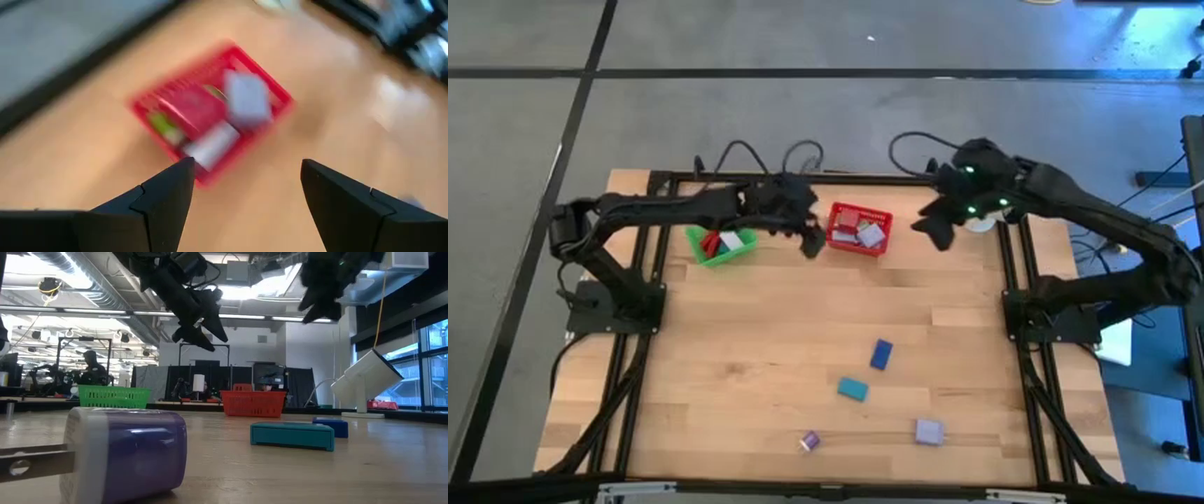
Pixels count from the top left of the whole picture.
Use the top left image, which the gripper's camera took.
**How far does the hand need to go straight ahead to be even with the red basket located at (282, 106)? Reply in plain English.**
17.3 cm forward.

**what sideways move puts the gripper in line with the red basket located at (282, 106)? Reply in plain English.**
5.8 cm right.

